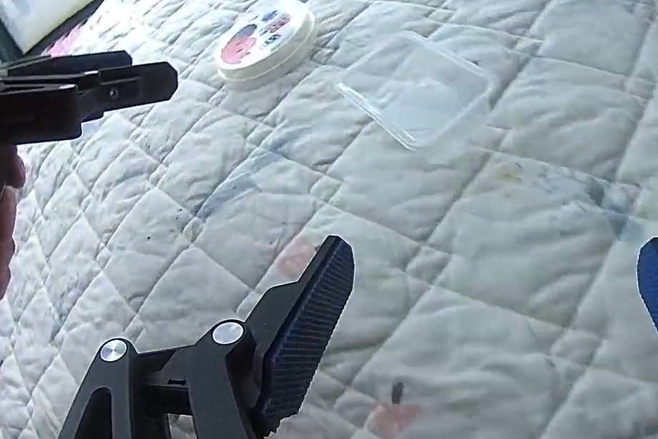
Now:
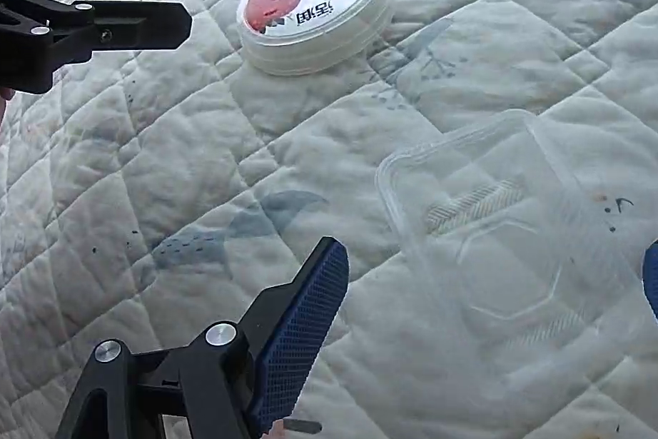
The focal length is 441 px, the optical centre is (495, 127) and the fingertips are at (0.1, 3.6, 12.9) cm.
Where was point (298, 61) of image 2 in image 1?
[267, 72]
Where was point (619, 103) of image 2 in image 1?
[465, 23]
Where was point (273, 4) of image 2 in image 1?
[239, 46]
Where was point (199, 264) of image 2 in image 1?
[237, 194]
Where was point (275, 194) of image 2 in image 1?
[276, 139]
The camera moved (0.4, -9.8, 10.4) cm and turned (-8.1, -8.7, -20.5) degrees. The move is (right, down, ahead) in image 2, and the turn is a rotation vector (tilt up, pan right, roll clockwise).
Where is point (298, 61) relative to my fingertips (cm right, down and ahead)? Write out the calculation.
In image 1: (267, 72)
Lens distortion: too large to triangulate
Estimated depth ~ 19.5 cm
Right of the camera ~ -9.4 cm
Down from the camera ~ -3.1 cm
Offset = (right, down, depth) - fingertips = (-9.4, -3.1, 19.5) - (0.1, 3.6, 12.9) = (-9.5, -6.7, 6.6) cm
Between the fingers? no
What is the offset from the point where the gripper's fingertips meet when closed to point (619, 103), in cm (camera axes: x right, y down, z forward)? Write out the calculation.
In image 1: (465, 23)
Lens distortion: small
Corrected for the turn = (465, 23) rotated by (8.1, 8.7, 20.5) degrees = (583, -37)
Parallax in y = -37 - 103 = -140 px
Pixels from centre = -37 - 127 = -164 px
Depth = (focal length * move down - pixels from centre * move ahead) / parallax = (441 * (-9.8) - (-164) * 10.4) / (-140) = (-4321.8 - (-1705.6)) / (-140) = -2616.2 / (-140) = 18.7 cm
Right of the camera ~ 5.4 cm
Down from the camera ~ -1.0 cm
Offset = (right, down, depth) - fingertips = (5.4, -1.0, 18.7) - (0.1, 3.6, 12.9) = (5.3, -4.6, 5.8) cm
Between the fingers? no
